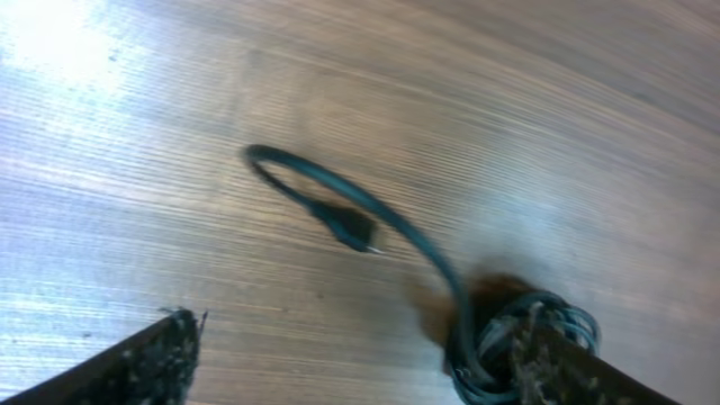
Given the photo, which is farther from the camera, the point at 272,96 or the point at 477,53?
the point at 477,53

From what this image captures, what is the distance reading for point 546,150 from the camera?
24.9 cm

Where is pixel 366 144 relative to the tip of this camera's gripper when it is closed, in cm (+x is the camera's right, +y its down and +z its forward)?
(0.4, -6.9, 12.5)

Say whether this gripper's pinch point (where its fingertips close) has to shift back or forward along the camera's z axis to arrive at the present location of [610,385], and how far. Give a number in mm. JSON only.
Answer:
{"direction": "back", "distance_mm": 34}

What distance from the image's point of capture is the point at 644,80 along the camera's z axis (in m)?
0.253

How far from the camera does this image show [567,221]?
0.874 ft

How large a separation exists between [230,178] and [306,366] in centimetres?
13.6

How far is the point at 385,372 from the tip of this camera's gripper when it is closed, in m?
0.190

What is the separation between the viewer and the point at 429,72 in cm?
21.9

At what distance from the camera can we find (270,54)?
0.197 meters

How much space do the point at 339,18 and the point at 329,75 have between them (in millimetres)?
31

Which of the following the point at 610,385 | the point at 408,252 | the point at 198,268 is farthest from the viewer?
the point at 408,252

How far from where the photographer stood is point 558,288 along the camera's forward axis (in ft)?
0.918

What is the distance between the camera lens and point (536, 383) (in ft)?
0.274

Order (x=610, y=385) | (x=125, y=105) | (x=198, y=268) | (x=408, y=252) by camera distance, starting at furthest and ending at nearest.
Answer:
(x=408, y=252)
(x=198, y=268)
(x=125, y=105)
(x=610, y=385)

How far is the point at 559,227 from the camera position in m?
0.266

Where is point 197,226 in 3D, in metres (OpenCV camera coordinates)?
(-0.094, 0.013, 0.210)

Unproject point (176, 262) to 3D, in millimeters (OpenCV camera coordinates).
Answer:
(-108, 34, 212)

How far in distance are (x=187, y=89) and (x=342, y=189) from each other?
0.101 m

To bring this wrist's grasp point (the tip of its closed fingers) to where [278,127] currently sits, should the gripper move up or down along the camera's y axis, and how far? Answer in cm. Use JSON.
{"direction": "up", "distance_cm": 7.7}

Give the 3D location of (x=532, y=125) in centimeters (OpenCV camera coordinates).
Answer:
(11.5, -5.2, 24.2)

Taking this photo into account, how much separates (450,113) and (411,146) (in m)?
0.033

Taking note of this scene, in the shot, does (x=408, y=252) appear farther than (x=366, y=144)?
Yes

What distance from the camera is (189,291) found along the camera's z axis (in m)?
0.217

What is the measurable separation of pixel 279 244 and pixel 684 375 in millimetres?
394

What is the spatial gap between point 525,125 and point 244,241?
0.640 feet
